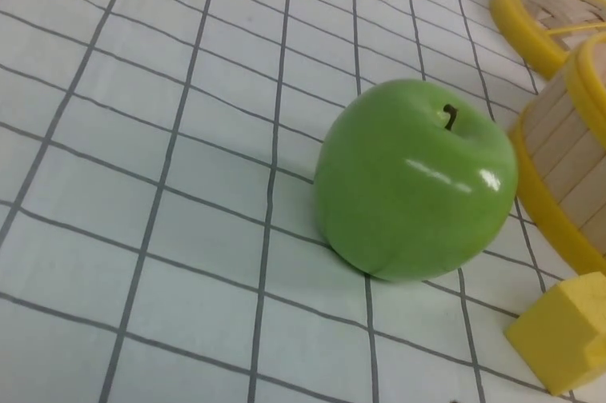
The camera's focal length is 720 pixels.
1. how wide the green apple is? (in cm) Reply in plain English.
To fit around the green apple, the fingers should spread 7.8 cm.
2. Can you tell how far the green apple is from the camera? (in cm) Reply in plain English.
The camera is separated from the green apple by 27.0 cm.
